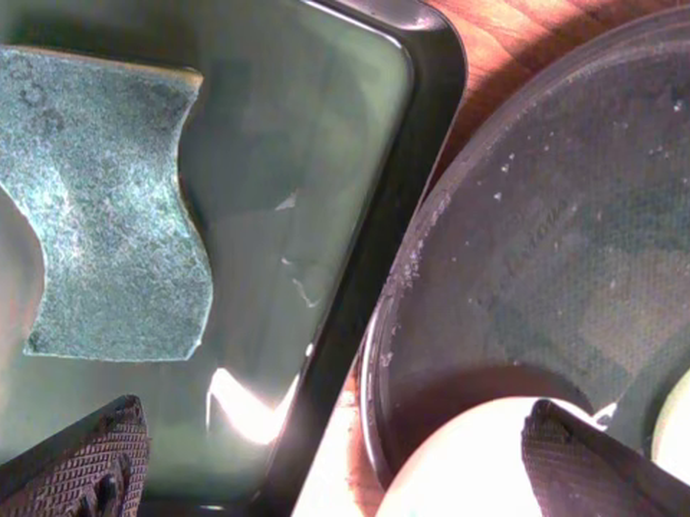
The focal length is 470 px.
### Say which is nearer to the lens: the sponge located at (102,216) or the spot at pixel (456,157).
The sponge located at (102,216) is closer.

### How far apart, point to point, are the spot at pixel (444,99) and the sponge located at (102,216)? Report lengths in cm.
Around 13.8 cm.

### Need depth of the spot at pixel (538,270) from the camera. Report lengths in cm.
Depth: 26.4 cm.

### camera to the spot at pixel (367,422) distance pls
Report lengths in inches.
10.1 in or so.

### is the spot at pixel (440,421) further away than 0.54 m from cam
no

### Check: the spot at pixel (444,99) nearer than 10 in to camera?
yes

